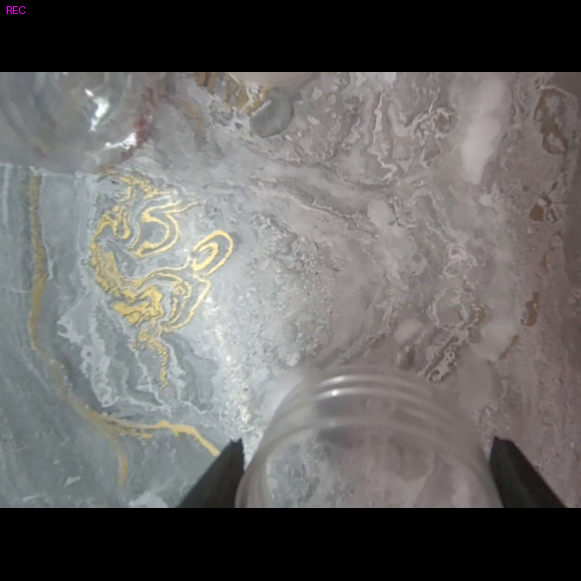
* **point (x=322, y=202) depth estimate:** 12.5 cm.
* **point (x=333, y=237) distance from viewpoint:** 12.6 cm.
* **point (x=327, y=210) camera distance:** 12.5 cm.
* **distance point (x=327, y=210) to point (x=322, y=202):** 0.3 cm.
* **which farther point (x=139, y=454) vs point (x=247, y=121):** Point (x=139, y=454).
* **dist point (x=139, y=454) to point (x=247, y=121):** 11.7 cm.
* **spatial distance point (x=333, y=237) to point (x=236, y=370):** 5.6 cm.
